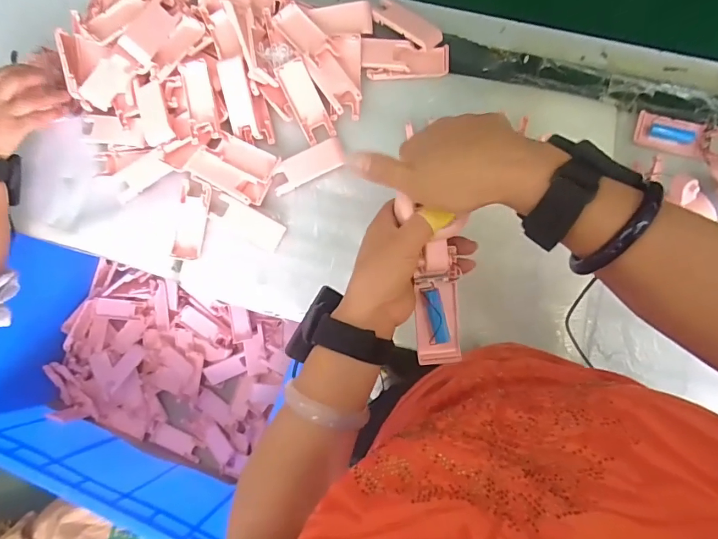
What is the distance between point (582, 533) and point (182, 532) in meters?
0.613

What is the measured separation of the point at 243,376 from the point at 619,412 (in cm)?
69.5

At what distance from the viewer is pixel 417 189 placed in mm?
315

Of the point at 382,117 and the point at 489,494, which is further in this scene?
the point at 382,117

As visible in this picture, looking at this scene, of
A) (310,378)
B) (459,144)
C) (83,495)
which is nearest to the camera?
(459,144)

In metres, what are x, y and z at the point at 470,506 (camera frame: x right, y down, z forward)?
(0.058, 0.122, 0.224)

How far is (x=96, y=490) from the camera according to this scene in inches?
25.37

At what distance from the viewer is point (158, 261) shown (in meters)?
0.582

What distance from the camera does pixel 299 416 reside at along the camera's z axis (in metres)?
0.335

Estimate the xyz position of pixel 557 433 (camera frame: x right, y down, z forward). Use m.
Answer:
(0.113, 0.093, 0.246)

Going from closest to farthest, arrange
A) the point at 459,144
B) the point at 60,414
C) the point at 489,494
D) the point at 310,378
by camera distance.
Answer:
the point at 489,494
the point at 459,144
the point at 310,378
the point at 60,414

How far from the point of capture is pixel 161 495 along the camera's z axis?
71.8 cm

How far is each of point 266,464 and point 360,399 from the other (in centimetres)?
8.6

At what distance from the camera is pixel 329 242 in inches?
22.08

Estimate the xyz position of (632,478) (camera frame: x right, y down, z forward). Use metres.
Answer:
(0.131, 0.100, 0.208)

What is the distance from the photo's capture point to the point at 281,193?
1.881ft

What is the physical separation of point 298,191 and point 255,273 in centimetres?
12.2

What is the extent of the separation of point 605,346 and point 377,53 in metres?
0.461

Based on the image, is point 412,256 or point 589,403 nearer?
point 589,403

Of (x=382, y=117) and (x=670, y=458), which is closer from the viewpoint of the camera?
(x=670, y=458)

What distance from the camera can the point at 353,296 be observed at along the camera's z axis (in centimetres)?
34.6

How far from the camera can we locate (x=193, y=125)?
569 mm

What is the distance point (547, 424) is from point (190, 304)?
0.713 m
